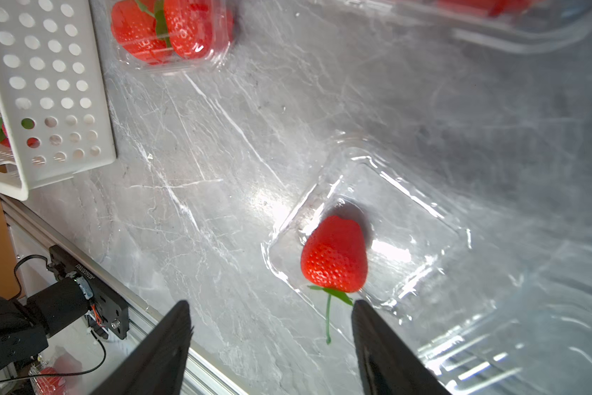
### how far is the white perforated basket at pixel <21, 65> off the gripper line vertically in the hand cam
up by 78 millimetres

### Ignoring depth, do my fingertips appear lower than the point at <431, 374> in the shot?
no

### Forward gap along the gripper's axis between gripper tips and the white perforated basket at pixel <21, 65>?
138 millimetres

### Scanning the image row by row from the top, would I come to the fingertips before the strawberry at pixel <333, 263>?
no

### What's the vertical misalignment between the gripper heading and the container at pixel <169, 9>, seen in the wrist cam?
up by 108 millimetres

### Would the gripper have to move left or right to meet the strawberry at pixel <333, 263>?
right

